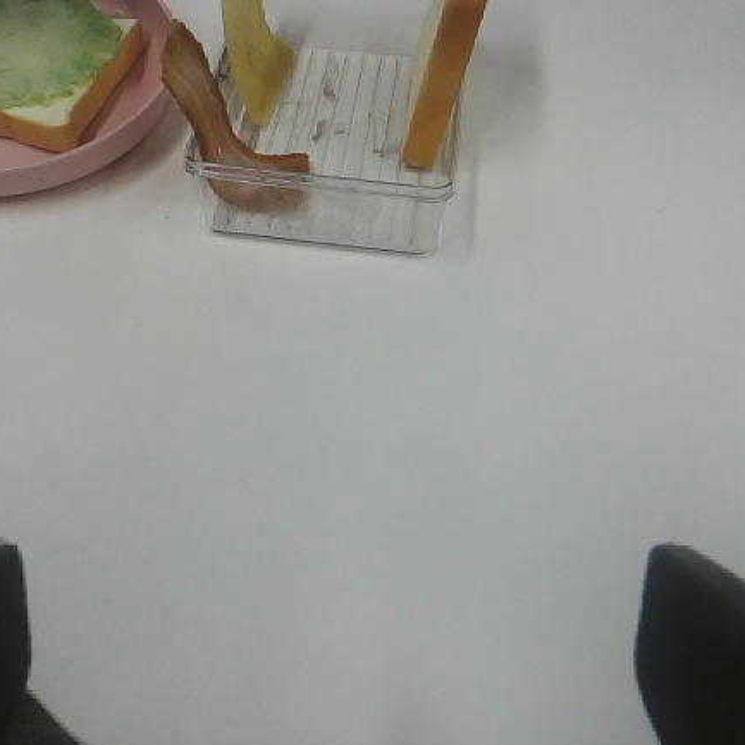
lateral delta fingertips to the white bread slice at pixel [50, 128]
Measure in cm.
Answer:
Left by 14.3 centimetres.
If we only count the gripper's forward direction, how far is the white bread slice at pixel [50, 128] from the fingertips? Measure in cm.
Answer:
37.6 centimetres.
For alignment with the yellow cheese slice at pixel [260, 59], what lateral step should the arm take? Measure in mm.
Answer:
Left by 34 millimetres.
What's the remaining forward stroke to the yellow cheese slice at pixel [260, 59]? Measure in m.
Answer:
0.427 metres.
